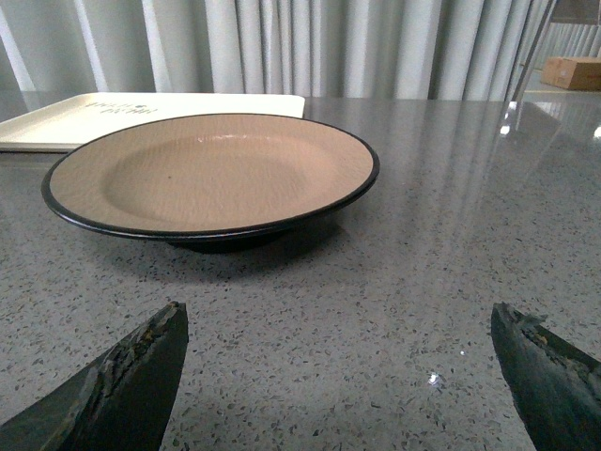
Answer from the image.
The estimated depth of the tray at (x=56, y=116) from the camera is 0.543 m.
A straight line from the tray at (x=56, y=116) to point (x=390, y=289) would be 0.561 m long.
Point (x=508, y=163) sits 0.402 m from the camera.
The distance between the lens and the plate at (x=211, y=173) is 0.314 m.
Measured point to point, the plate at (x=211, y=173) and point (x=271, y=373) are 0.196 m apart.
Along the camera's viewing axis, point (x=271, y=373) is 0.165 m out.
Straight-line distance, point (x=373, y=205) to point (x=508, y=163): 0.195 m.
